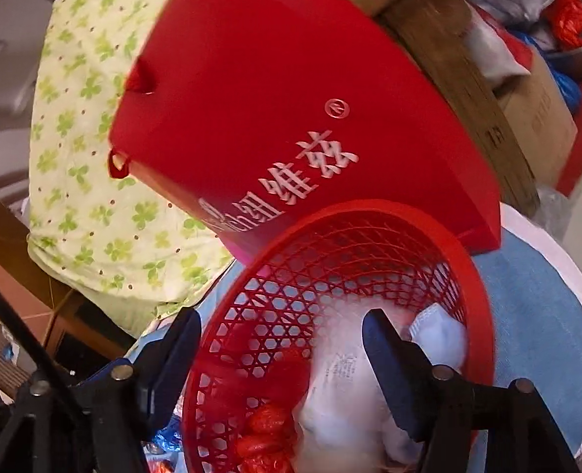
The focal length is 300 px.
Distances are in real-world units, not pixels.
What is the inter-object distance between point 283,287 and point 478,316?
19.8 centimetres

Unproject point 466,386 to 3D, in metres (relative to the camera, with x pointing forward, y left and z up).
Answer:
(0.072, -0.053, -0.045)

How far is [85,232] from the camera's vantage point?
1.093m

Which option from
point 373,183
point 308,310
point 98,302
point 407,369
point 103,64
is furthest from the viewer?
point 98,302

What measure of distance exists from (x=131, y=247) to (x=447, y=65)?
3.966 ft

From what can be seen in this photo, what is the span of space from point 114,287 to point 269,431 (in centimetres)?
114.2

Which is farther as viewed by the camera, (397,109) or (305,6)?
(397,109)

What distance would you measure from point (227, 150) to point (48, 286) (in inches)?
55.20

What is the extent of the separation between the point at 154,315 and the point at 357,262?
121.2cm

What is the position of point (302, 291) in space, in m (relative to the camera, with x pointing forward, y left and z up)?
(0.287, -0.011, -0.053)

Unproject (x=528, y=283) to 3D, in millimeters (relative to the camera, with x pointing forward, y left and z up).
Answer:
(196, -202, -41)

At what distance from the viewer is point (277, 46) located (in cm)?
15.7

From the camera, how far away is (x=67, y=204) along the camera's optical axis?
1.061 meters

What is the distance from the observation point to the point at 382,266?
0.244 meters

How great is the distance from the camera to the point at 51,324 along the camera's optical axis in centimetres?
99.7

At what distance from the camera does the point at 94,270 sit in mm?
1100

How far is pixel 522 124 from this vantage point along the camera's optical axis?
483mm

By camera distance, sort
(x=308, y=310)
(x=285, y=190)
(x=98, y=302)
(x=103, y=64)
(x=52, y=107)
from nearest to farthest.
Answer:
(x=285, y=190)
(x=308, y=310)
(x=103, y=64)
(x=52, y=107)
(x=98, y=302)

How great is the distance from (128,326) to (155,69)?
1387 mm

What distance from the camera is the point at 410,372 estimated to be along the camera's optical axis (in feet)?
0.269

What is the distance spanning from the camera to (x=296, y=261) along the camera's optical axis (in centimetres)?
27.3

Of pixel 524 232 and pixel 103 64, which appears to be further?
pixel 103 64

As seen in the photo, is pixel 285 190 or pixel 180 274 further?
pixel 180 274
